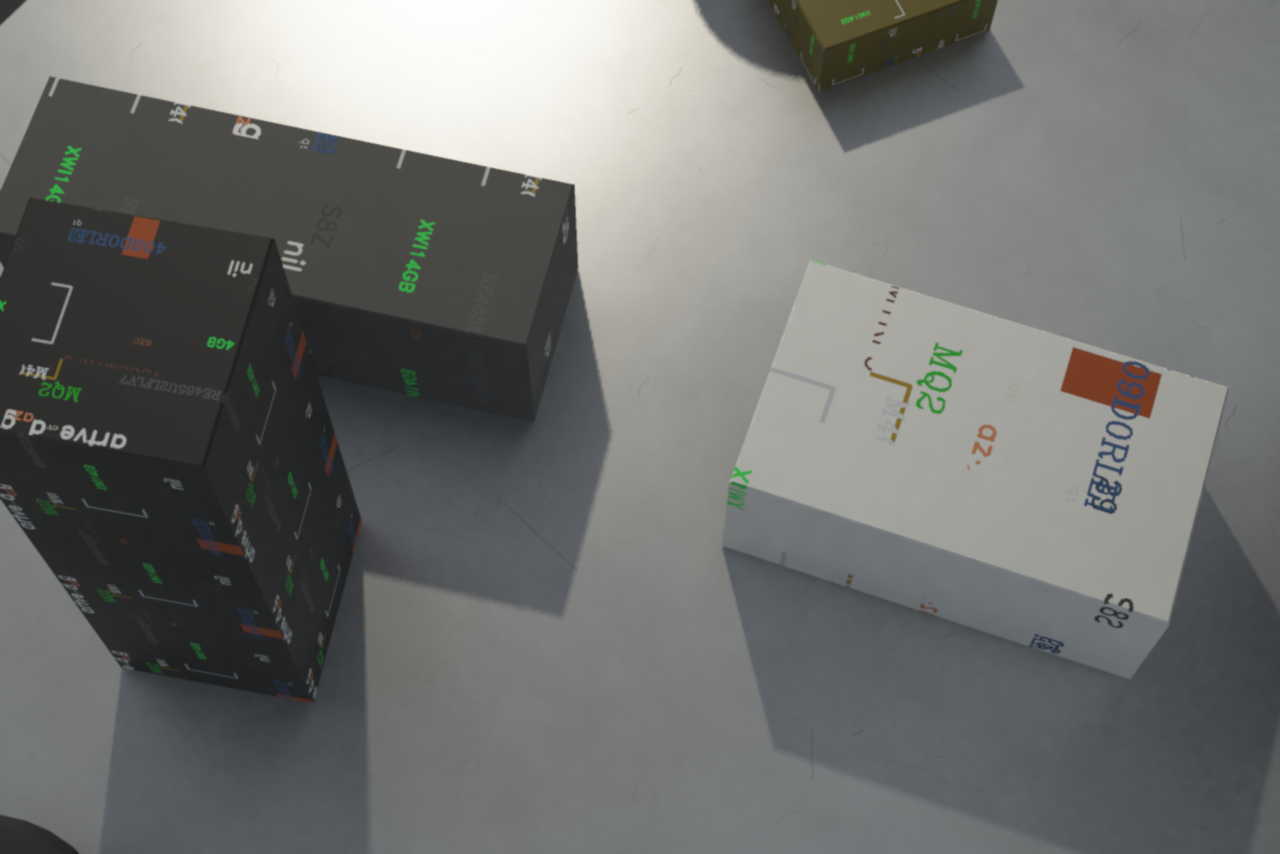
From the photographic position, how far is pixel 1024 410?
710mm

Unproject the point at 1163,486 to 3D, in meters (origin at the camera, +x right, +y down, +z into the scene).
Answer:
(0.180, 0.020, 0.698)

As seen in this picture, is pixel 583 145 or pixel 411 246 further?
pixel 583 145

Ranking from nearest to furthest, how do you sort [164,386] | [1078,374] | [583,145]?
[164,386] → [1078,374] → [583,145]

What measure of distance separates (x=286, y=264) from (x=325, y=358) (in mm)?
49

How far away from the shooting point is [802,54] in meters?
0.837

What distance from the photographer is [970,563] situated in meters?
0.689

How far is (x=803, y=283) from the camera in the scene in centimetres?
73.1

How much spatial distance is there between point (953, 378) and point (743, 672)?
0.129 metres

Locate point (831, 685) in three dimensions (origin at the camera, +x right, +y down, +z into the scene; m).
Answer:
(0.069, 0.093, 0.730)

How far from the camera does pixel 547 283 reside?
0.731 meters

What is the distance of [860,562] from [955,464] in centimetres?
5.0

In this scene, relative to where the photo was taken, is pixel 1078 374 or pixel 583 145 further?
pixel 583 145

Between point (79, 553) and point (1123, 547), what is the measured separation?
34.2 cm

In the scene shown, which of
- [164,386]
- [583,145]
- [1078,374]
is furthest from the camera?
[583,145]

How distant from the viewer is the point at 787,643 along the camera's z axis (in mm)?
736

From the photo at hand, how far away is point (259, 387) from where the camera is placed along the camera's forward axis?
578 mm

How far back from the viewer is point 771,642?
736 millimetres

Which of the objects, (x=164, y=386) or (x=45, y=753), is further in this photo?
(x=45, y=753)

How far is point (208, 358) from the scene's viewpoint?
550mm

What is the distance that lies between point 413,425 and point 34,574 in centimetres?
14.9

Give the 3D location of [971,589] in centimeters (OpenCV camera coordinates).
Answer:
(11.6, 5.7, 70.8)

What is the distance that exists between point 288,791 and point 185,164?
23.1 centimetres
